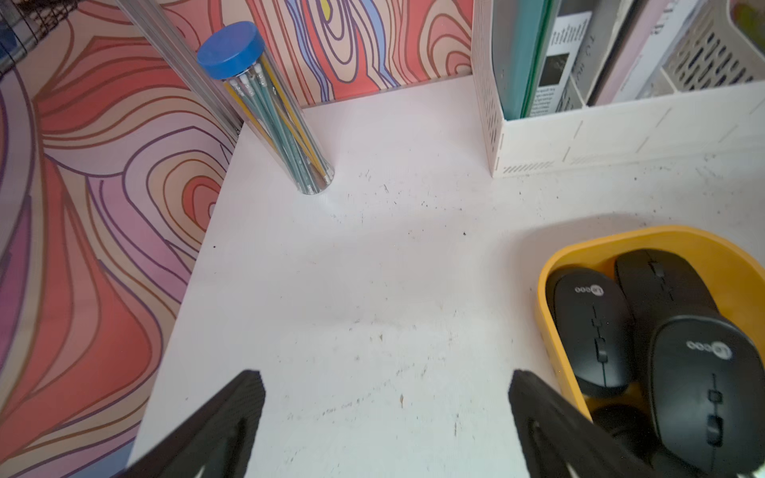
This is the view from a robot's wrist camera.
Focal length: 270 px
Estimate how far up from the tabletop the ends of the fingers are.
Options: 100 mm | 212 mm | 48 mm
212 mm
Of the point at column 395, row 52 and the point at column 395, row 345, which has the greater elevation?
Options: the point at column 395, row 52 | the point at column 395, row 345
the point at column 395, row 52
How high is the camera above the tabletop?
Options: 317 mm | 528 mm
317 mm
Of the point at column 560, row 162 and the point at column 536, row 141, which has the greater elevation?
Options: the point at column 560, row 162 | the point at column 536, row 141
the point at column 536, row 141
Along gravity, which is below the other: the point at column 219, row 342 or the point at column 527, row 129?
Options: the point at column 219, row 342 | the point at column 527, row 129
the point at column 219, row 342
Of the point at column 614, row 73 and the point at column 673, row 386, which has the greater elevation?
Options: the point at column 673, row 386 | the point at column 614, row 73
the point at column 614, row 73
